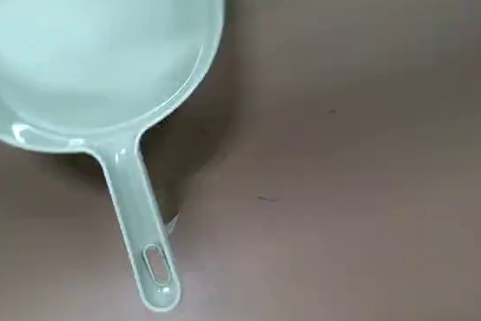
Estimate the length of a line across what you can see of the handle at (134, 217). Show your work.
True span ≈ 14.6 cm
Endpoints: (113, 135), (159, 312)
Span in the image = √((159 − 113)² + (312 − 135)²) = 183 px
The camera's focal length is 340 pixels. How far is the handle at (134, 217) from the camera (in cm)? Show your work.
Distance from the camera = focal length × true span / span in the image = 340 × 14.6 / 183 = 27.1 cm
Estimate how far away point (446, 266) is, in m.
0.339
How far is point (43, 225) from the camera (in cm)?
32.2
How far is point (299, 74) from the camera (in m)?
0.296
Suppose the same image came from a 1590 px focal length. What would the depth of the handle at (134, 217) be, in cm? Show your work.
Distance from the camera = focal length × true span / span in the image = 1590 × 14.6 / 183 = 126.9 cm
